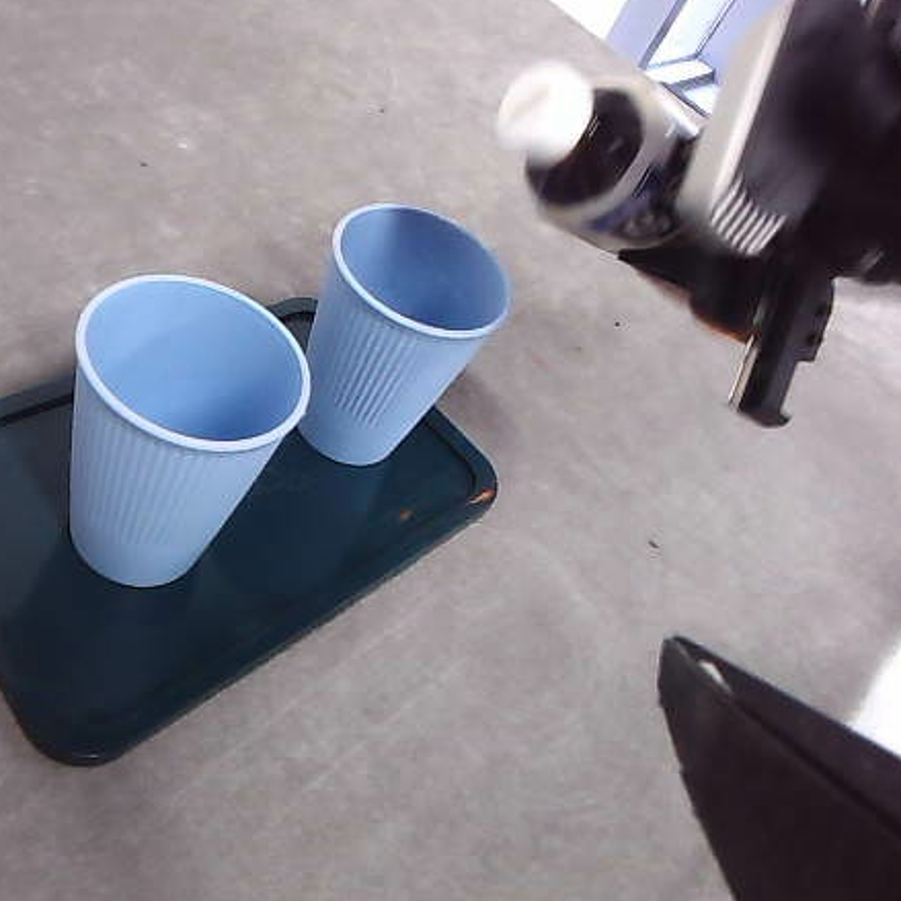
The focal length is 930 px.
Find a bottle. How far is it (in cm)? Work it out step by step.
Pixel: (604, 148)
Opposite edges: (576, 232), (604, 85)
Size in pixels = sqrt((604 - 576)**2 + (232 - 85)**2) = 150 px
True size ~ 4.9 cm
Distance = focal length * true size / size in pixels = 930 * 4.9 / 150 = 30.4 cm
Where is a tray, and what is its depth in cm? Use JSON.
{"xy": [99, 661], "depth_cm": 35.4}
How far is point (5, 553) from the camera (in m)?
0.368
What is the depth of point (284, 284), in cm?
53.1
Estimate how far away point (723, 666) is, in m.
0.110
